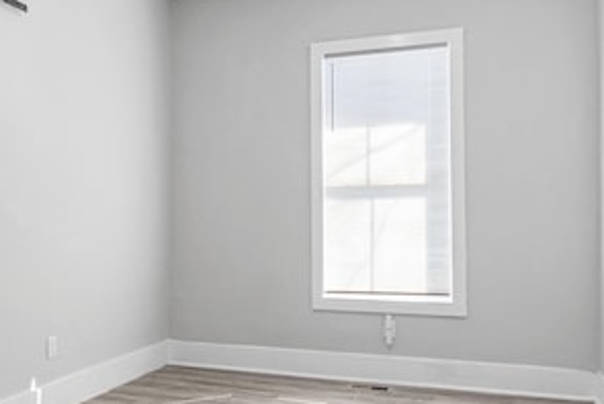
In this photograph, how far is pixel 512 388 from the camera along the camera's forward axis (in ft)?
14.1

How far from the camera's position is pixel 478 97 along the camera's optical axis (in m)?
4.42

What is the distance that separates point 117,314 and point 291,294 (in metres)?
1.23

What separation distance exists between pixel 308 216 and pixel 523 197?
1.39m

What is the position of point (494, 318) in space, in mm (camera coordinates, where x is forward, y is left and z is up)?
(4339, -1193, -741)

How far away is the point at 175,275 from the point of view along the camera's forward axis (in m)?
4.98

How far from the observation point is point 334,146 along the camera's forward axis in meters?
4.77

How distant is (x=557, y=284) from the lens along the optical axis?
4257mm

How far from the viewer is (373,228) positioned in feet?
15.4

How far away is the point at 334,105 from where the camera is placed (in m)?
4.77

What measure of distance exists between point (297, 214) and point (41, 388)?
210 centimetres

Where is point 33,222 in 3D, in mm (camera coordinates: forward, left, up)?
(3421, 1436, -111)

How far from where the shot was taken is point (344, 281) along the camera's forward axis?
4712 millimetres

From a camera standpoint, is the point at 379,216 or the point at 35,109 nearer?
the point at 35,109

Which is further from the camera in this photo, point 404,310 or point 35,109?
point 404,310

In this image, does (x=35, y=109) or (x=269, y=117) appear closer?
(x=35, y=109)

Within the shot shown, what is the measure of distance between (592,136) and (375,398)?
80.6 inches

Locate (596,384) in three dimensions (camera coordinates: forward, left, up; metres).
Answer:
(4.12, -1.72, -1.08)

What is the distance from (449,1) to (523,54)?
1.92 ft

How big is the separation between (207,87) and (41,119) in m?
1.67

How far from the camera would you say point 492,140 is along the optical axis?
4.40 m
